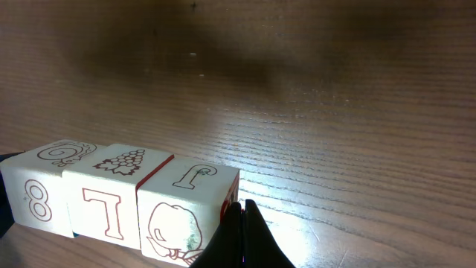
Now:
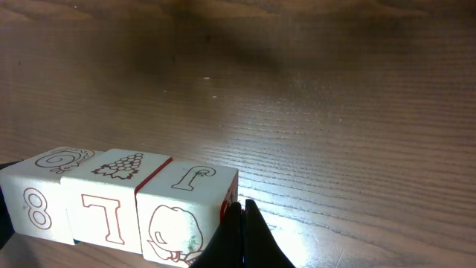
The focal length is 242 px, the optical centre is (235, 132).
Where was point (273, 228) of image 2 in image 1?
[269, 224]
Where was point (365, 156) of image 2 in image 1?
[375, 143]
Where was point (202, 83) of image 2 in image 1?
[188, 61]
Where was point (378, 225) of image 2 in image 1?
[388, 221]
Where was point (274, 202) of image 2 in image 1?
[270, 195]
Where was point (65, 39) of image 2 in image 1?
[34, 12]
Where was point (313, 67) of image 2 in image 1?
[315, 38]
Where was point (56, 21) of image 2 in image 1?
out of view
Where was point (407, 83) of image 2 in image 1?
[429, 55]
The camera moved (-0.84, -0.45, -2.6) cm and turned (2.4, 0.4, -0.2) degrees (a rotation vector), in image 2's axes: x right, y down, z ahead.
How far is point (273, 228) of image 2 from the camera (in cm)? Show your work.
Match in image 1: (269, 224)
Lens distortion: small
With the camera's turn undone = (269, 224) rotated by (-2.4, -0.4, 0.2) degrees = (268, 236)
Parallax in y = 236 − 228 = 8 px, too small to triangulate
Depth by eye ≈ 21.6 cm
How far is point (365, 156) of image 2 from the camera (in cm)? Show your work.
Match in image 1: (375, 143)
Lens distortion: small
With the camera's turn undone = (375, 143) rotated by (-2.4, -0.4, 0.2) degrees = (373, 154)
Parallax in x = 373 − 365 = 8 px, too small to triangulate
Depth by eye ≈ 18.8 cm
